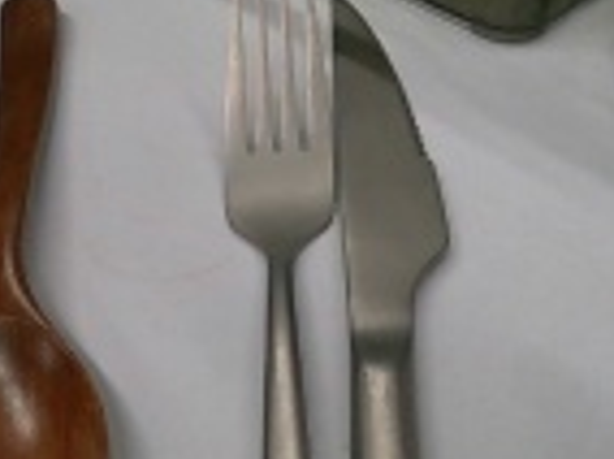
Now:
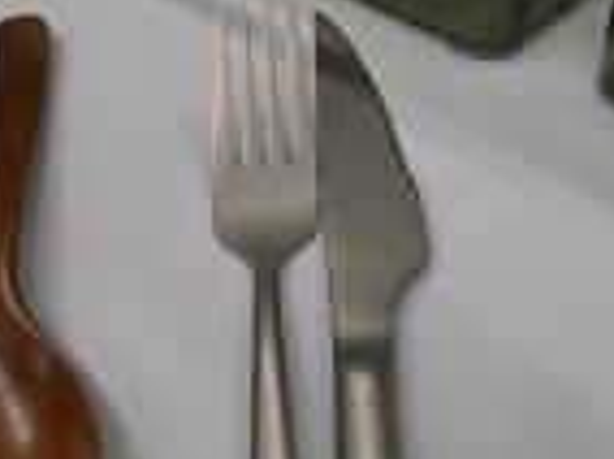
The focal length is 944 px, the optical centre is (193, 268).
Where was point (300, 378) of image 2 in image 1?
[315, 372]
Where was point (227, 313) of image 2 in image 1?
[239, 303]
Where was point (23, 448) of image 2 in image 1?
[27, 440]
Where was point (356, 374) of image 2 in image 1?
[373, 369]
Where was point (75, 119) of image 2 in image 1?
[83, 99]
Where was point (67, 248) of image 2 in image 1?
[73, 233]
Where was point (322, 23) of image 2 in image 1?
[339, 4]
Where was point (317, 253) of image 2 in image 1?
[333, 242]
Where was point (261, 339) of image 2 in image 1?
[274, 331]
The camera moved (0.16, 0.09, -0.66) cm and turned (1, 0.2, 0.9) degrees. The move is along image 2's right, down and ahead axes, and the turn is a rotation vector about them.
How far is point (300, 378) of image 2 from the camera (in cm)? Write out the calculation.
Match in image 1: (315, 372)
Lens distortion: small
Without the rotation = (315, 372) rotated by (-1, -0.2, -0.9) degrees = (314, 387)
Parallax in x = 314 - 300 = 14 px
Pixels from centre = 314 - 193 = 121 px
Depth = (focal length · move right - pixels from centre · move ahead) / parallax = (944 · 0.16 - 121 · (-0.66)) / 14 = (151.04 - (-79.86)) / 14 = 230.9 / 14 = 16.5 cm
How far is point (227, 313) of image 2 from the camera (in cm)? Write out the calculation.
Match in image 1: (239, 303)
Lens distortion: small
Without the rotation = (239, 303) rotated by (-1, -0.2, -0.9) degrees = (236, 319)
Parallax in x = 236 - 227 = 9 px, too small to triangulate
Estimated depth ≈ 18.8 cm
